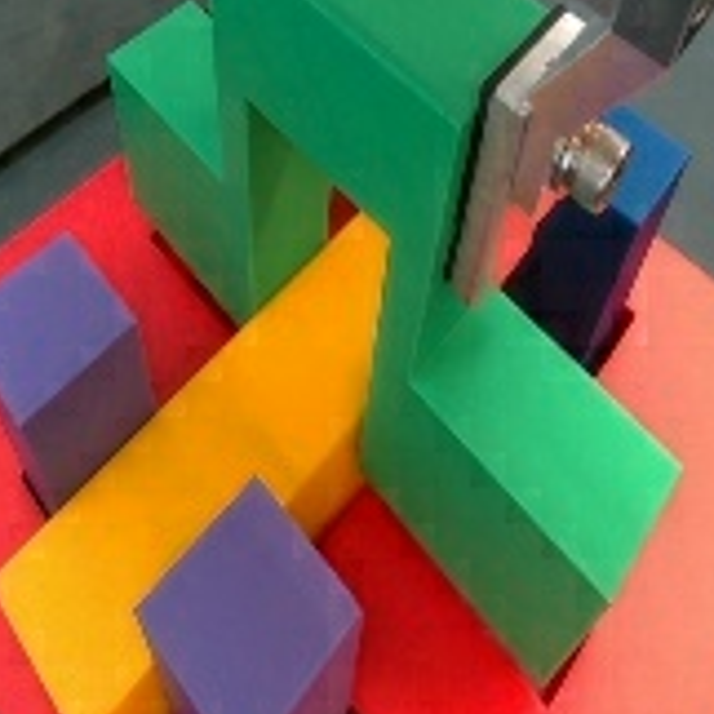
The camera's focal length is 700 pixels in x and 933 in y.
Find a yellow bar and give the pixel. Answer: (210, 490)
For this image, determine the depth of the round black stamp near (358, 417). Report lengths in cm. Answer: This photo doesn't show any round black stamp.
